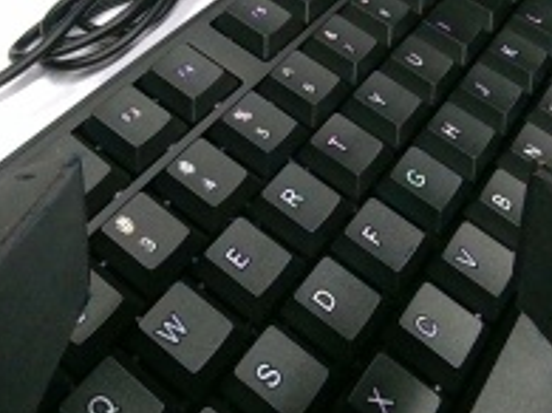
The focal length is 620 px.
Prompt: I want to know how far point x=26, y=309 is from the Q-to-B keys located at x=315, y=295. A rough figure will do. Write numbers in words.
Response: sixty-two millimetres

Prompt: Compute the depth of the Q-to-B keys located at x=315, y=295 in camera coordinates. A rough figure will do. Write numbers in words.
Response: one hundred twenty-five millimetres

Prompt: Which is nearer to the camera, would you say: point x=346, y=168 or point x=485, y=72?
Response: point x=346, y=168

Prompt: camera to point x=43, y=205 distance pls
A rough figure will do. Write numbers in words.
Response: eighty millimetres

